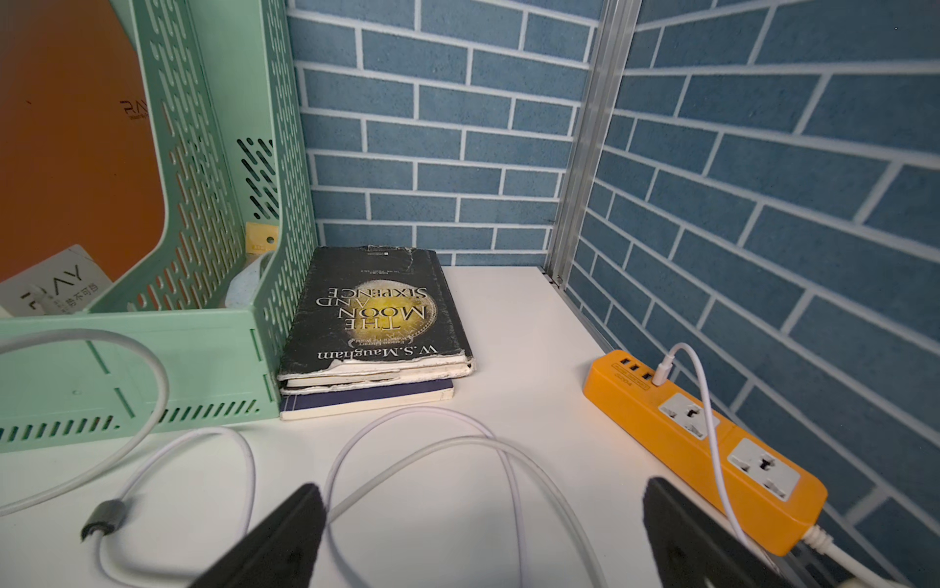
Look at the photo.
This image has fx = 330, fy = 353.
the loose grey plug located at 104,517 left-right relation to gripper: left
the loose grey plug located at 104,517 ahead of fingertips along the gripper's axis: 4.8 cm
